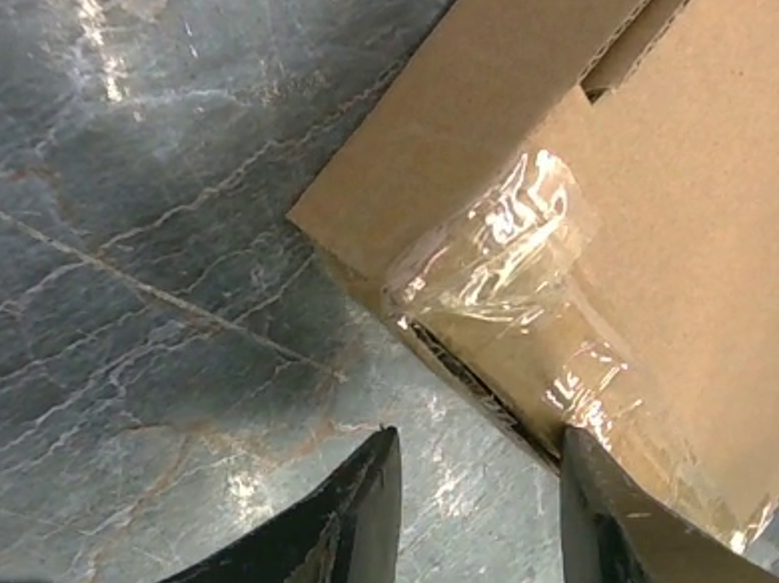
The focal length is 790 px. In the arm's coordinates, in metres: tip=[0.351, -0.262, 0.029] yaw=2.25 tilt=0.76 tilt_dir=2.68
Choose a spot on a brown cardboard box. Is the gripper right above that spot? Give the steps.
Brown cardboard box: at (696, 30)
Where the gripper would land: (406, 393)
Error right in the picture ~ 0.036 m
Error up in the picture ~ 0.072 m
Picture right, in the arm's axes = (cos(yaw), sin(yaw)) = (cos(2.25), sin(2.25)) = (-0.628, 0.778)
Picture up, in the arm's axes = (-sin(yaw), cos(yaw)) = (-0.778, -0.628)
Move = error right * picture right + error up * picture up = 0.036 * (-0.628, 0.778) + 0.072 * (-0.778, -0.628) = (-0.079, -0.017) m
New position = tip + move = (0.351, -0.262) + (-0.079, -0.017) = (0.272, -0.279) m
Length of the move = sqrt((-0.079)**2 + (-0.017)**2) = 0.081 m
Lined up (within 0.02 m)? 0.081 >= 0.02, so no
